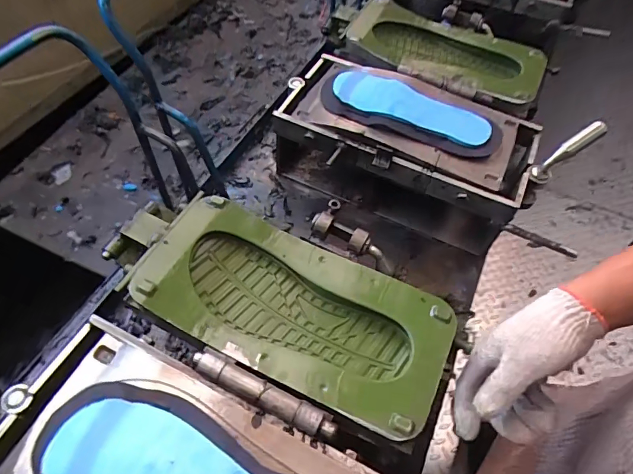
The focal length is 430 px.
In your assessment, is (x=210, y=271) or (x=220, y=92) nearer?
(x=210, y=271)

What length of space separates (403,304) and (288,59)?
872 mm

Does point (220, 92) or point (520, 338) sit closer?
point (520, 338)

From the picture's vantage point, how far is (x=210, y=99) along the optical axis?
106.5 centimetres

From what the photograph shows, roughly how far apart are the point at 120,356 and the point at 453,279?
0.516 m

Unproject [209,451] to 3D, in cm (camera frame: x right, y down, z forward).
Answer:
(-9.4, 18.8, 37.9)

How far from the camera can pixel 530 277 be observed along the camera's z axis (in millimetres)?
1567

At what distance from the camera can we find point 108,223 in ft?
2.887

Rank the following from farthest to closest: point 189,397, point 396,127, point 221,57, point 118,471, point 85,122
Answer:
point 221,57, point 85,122, point 396,127, point 189,397, point 118,471

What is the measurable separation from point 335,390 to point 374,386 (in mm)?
43

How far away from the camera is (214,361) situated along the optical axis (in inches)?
17.19

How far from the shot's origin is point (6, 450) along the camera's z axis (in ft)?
1.346

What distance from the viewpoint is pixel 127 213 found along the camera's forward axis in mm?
886

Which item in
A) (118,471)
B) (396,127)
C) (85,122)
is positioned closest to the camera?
(118,471)

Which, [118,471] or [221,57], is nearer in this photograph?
[118,471]

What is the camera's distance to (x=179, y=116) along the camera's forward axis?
55.2 cm

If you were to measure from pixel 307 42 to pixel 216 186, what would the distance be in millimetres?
676

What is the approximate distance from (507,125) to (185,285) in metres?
0.544

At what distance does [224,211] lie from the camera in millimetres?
532

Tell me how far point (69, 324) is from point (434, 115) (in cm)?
62.4

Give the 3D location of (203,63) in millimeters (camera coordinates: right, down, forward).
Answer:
(-288, -444, 1105)

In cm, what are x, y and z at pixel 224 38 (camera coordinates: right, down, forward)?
(-24.4, -52.6, 114.8)

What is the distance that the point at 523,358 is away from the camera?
35.6 centimetres
